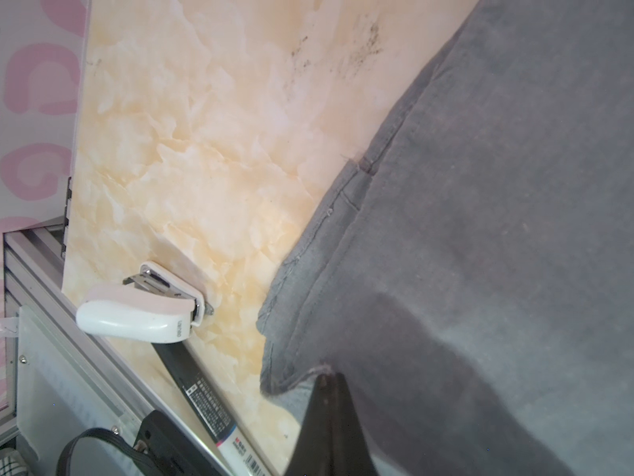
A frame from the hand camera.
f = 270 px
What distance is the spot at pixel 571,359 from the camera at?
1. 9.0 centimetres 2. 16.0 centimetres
1
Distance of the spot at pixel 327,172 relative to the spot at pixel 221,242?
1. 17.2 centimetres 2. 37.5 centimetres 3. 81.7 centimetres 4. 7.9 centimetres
4
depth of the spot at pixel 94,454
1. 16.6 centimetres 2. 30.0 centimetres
2
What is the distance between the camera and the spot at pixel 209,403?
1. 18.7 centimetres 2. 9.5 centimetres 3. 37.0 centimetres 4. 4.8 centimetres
1
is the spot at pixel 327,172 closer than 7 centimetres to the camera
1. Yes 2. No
2
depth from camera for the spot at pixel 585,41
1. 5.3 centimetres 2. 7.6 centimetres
2
